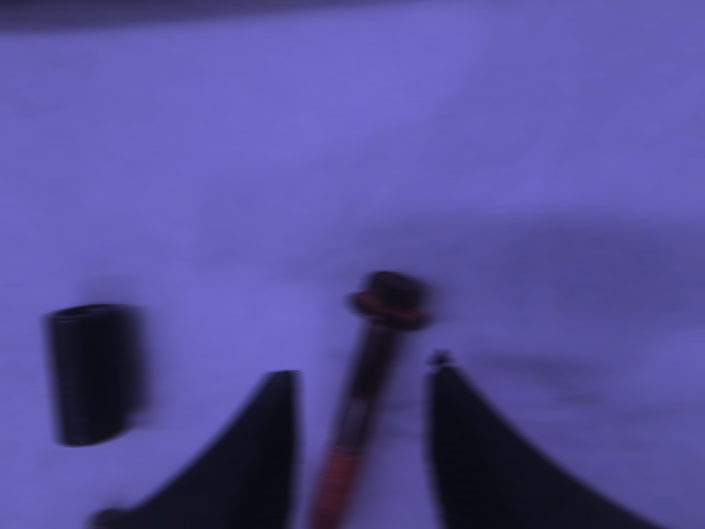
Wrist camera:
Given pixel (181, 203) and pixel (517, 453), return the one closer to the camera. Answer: pixel (517, 453)
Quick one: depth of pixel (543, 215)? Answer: approximately 148 millimeters
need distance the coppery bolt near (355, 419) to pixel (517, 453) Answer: approximately 66 millimeters
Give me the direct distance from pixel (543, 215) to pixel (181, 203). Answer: approximately 102 millimeters
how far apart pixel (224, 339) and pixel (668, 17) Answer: approximately 149 millimeters
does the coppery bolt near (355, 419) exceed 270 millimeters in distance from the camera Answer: no
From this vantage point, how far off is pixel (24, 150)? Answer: approximately 159 millimeters
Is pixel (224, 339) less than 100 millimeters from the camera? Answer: no
